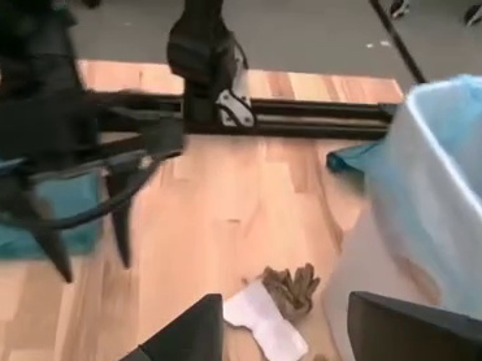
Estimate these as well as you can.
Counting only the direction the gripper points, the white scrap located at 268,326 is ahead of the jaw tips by 0.330 metres.
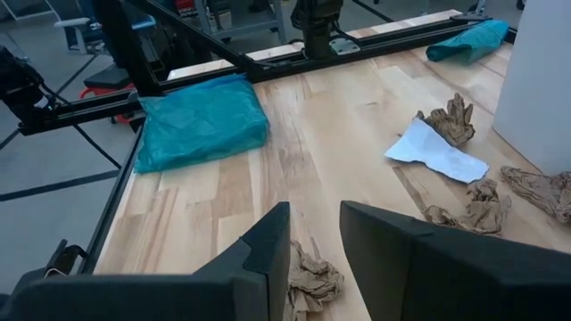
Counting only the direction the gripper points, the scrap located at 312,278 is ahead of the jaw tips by 0.103 metres.
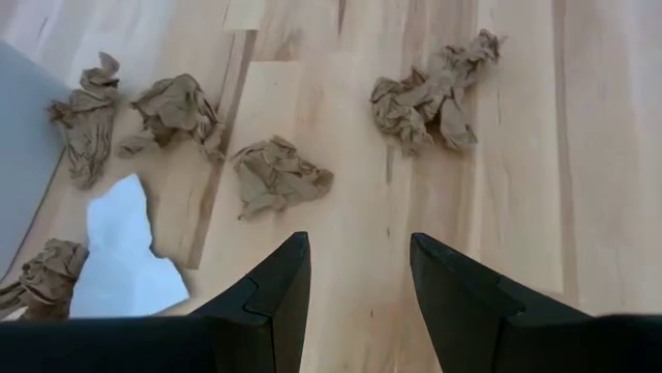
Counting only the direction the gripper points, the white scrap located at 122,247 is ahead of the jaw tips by 0.106 metres.
